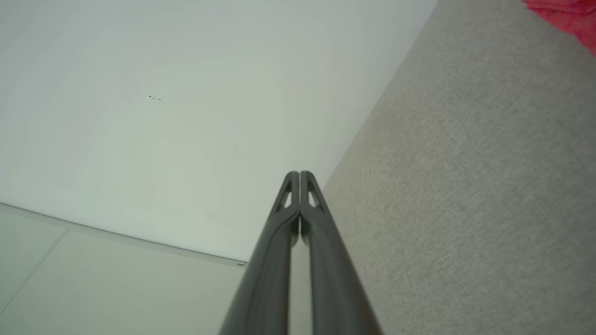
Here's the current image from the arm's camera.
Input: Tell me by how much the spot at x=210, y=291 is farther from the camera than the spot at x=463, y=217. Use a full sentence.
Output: The depth of the spot at x=210, y=291 exceeds that of the spot at x=463, y=217 by 83.1 centimeters.
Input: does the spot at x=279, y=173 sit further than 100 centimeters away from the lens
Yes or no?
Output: No.
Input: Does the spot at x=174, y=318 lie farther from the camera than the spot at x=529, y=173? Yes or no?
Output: Yes.
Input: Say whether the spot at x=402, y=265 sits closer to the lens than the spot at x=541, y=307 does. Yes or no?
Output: No.
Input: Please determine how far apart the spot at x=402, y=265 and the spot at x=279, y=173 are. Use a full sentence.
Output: The real-world distance between the spot at x=402, y=265 and the spot at x=279, y=173 is approximately 58.3 centimeters.
